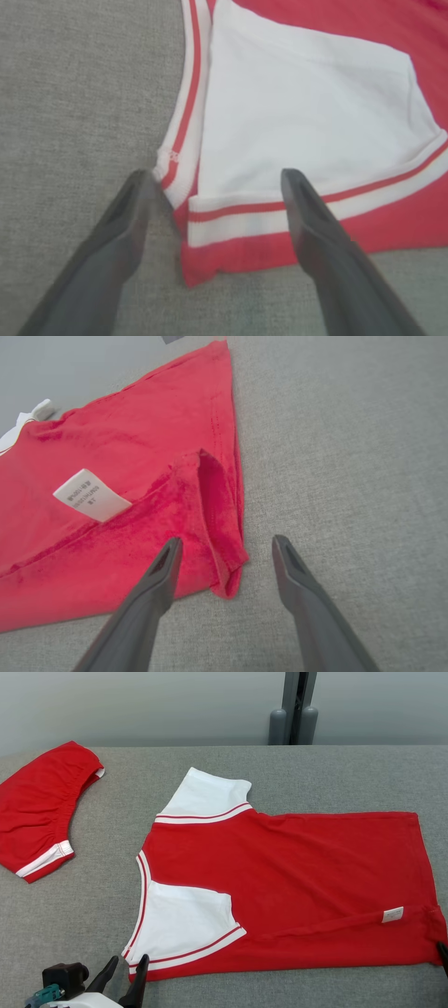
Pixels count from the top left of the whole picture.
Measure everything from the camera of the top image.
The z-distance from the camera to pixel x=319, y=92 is 168 millimeters.
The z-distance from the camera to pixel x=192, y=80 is 150 millimeters.
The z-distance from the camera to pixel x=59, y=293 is 64 millimeters.
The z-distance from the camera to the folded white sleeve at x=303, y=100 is 162 millimeters.
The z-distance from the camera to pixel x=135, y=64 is 148 millimeters.
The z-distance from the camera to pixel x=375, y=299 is 64 millimeters.
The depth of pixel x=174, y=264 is 124 millimeters.
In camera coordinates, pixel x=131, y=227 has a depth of 82 millimeters.
